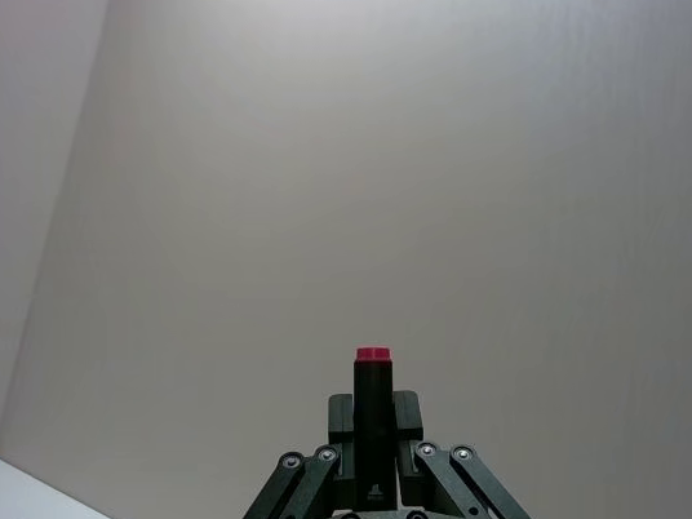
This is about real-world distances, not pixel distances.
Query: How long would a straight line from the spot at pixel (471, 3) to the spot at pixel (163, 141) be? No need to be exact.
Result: It comes to 464 mm.
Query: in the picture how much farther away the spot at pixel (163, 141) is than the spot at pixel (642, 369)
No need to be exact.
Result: 368 mm.
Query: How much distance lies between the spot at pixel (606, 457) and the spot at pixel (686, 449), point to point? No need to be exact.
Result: Roughly 53 mm in a straight line.
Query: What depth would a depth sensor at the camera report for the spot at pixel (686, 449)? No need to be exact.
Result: It's about 350 mm away.
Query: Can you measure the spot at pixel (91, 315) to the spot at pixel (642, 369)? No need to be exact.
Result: Estimated: 704 mm.
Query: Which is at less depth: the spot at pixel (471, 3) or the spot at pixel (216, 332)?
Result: Looks like the spot at pixel (471, 3).
